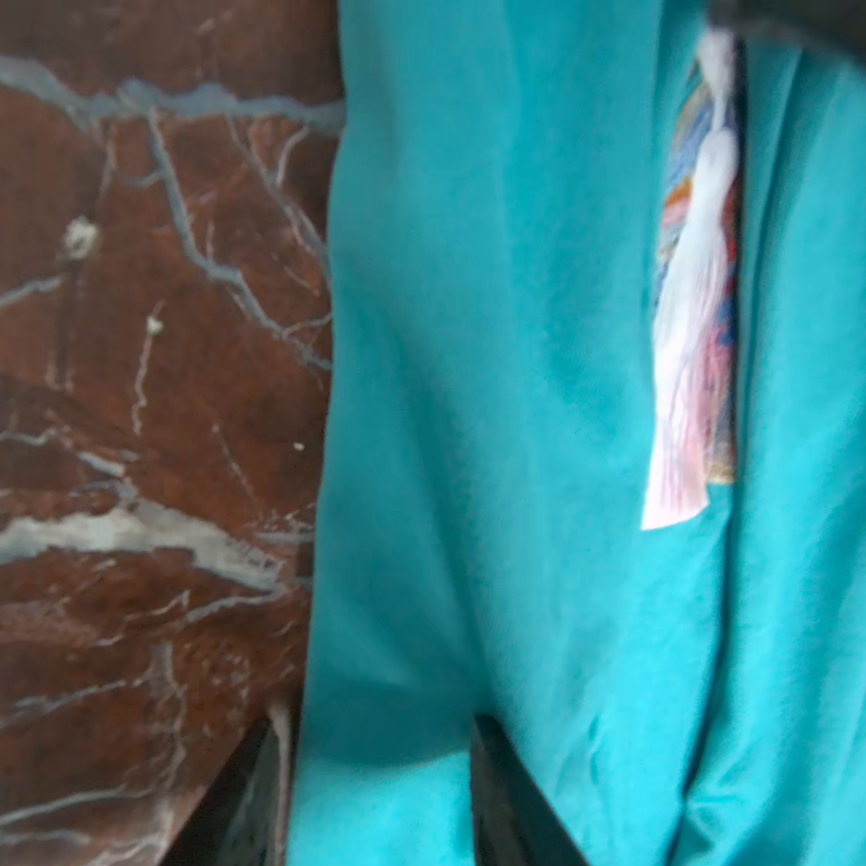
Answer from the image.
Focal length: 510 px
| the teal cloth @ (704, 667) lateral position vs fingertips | 8.3 cm to the right |
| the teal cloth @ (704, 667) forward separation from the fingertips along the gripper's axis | 2.8 cm |
